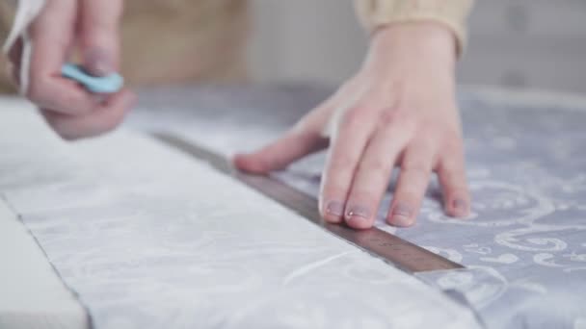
distance the blue chalk holder seen at [93, 81] to the metal ruler seen at [310, 212] (centimeters) = 24.0
